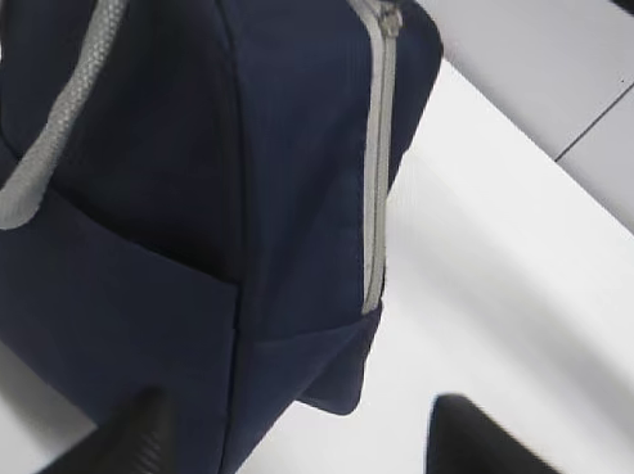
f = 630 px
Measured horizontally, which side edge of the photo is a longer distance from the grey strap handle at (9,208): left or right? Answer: Right
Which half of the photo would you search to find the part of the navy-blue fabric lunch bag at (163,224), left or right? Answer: Left
